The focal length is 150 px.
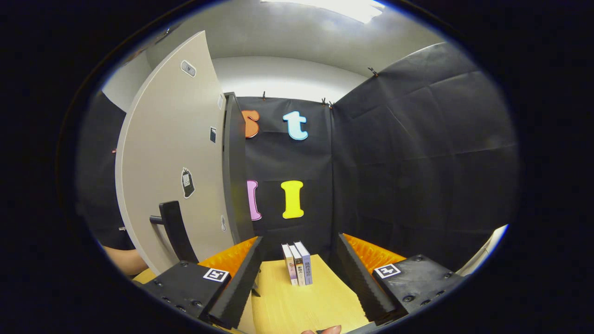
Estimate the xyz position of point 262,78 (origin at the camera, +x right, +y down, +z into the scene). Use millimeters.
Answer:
(-337, -1009, 1147)

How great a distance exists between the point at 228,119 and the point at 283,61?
1.51 m

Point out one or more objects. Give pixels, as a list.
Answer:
- open cabinet door [171, 153]
- table [301, 301]

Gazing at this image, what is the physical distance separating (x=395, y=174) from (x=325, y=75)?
162.0 cm

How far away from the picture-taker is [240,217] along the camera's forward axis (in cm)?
48.2

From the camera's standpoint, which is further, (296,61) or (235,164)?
(296,61)

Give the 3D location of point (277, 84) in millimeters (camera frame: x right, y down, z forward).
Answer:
(-193, -938, 1195)

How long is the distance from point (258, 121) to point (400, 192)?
108.5 centimetres

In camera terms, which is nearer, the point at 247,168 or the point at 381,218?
the point at 381,218

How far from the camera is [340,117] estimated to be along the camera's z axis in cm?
115.3

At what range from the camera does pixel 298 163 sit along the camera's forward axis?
115.2 centimetres

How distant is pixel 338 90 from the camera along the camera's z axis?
1.53m

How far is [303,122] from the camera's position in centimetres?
122.0

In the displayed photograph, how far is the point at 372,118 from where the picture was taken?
0.80m

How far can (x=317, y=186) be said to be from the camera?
118.9 centimetres

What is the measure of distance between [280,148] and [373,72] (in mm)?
934

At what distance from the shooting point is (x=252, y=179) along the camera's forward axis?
1000mm

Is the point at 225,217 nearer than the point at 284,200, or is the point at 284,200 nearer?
the point at 225,217
